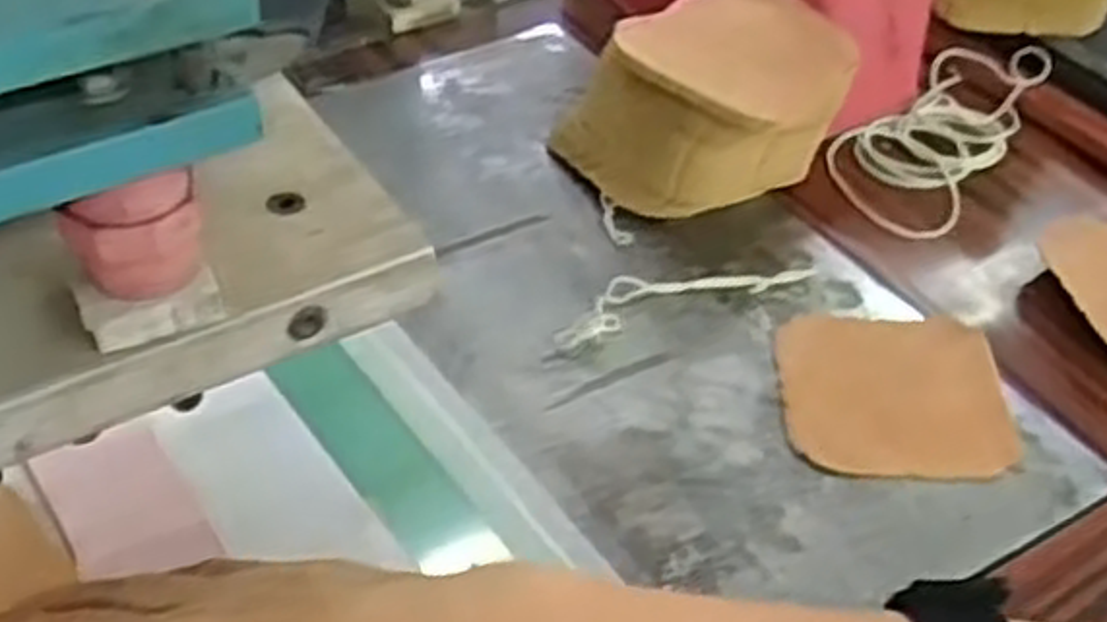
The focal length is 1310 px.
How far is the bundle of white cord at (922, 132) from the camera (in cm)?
58.1
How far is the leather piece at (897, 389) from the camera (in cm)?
46.9
